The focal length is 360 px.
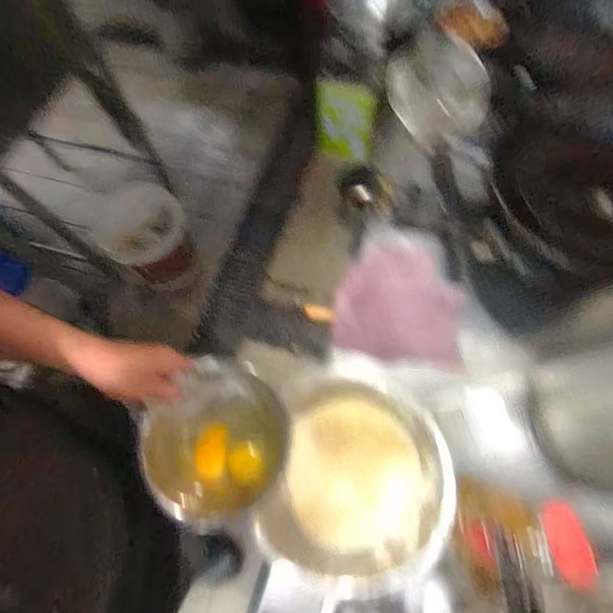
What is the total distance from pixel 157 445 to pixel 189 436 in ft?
0.129

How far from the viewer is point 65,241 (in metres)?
1.364

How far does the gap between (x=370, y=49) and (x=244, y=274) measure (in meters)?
1.071

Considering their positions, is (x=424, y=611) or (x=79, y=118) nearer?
(x=424, y=611)

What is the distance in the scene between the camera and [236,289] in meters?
1.552

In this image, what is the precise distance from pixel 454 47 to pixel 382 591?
117.7 cm

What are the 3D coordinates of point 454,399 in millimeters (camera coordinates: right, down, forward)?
(250, 157, 603)

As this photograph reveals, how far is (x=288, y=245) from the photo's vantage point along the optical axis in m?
1.624

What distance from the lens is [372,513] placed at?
61.5 centimetres

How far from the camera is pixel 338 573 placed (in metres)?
0.539

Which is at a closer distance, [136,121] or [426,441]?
[426,441]

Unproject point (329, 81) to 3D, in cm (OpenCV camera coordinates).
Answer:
(10.0, -98.3, 156.0)

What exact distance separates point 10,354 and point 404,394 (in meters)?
0.557

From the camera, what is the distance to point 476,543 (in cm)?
54.4

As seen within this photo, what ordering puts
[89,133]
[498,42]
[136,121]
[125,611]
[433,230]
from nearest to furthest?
[125,611] < [433,230] < [498,42] < [136,121] < [89,133]

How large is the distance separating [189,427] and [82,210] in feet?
5.262

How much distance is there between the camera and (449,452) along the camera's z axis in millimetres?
592

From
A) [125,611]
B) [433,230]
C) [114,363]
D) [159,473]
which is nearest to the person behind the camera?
[114,363]

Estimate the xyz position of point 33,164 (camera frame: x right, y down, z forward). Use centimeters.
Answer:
(-128.1, -66.7, 167.5)

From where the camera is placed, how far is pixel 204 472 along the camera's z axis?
45.7cm

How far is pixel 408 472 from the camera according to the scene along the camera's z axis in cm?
61.3

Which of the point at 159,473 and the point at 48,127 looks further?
the point at 48,127

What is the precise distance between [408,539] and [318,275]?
1.086 meters
